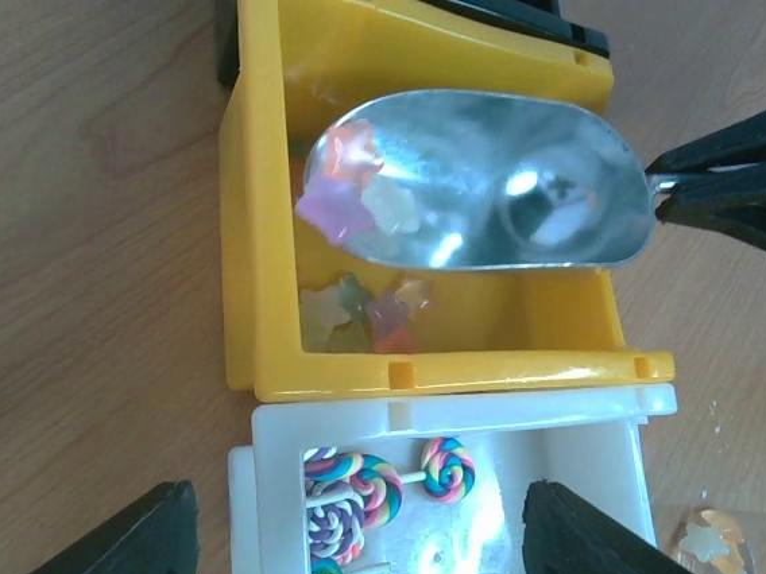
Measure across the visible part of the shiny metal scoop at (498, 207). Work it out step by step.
Real span ≈ 5.4 cm
Opposite edges: (494, 94), (501, 269)
Span in pixels = √((501 - 494)² + (269 - 94)²) = 175 px
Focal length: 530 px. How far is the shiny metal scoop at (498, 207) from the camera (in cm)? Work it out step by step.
Depth = focal length × real span / span in pixels = 530 × 5.4 / 175 = 16.4 cm
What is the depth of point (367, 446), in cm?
20.4
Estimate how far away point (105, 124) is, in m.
0.188
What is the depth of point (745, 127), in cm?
16.8
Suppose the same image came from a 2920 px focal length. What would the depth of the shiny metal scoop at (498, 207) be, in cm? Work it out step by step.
Depth = focal length × real span / span in pixels = 2920 × 5.4 / 175 = 90.1 cm
